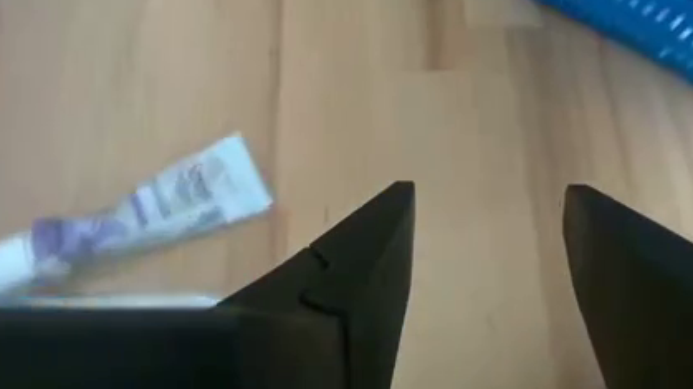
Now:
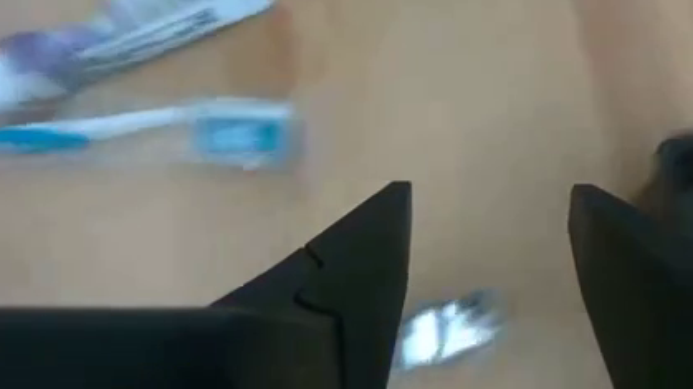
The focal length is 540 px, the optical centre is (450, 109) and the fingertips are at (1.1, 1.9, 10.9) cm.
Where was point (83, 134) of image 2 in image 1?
[87, 307]
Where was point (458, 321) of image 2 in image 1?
out of view
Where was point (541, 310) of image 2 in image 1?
out of view
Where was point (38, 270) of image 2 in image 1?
out of view
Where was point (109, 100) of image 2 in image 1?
[112, 281]
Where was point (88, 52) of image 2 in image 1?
[104, 242]
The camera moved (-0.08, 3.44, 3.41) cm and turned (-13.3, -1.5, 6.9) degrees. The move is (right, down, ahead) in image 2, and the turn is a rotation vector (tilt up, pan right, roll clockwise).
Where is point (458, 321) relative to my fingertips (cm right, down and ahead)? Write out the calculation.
In image 1: out of view, so can't triangulate
Estimated depth ~ 16.9 cm
Right of the camera = (x - centre x) * depth / focal length = (458 - 450) * 16.9 / 540 = 0.3 cm
Down from the camera = (y - centre y) * depth / focal length = (321 - 109) * 16.9 / 540 = 6.6 cm
Offset = (right, down, depth) - fingertips = (0.3, 6.6, 16.9) - (1.1, 1.9, 10.9) = (-0.8, 4.7, 6.0) cm
Between the fingers? no
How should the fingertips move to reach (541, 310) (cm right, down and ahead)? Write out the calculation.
In image 1: out of view, so can't triangulate
Estimated depth ~ 18.2 cm
Right of the camera = (x - centre x) * depth / focal length = (541 - 450) * 18.2 / 540 = 3.1 cm
Down from the camera = (y - centre y) * depth / focal length = (310 - 109) * 18.2 / 540 = 6.8 cm
Offset = (right, down, depth) - fingertips = (3.1, 6.8, 18.2) - (1.1, 1.9, 10.9) = (2.0, 4.9, 7.3) cm
Between the fingers? no
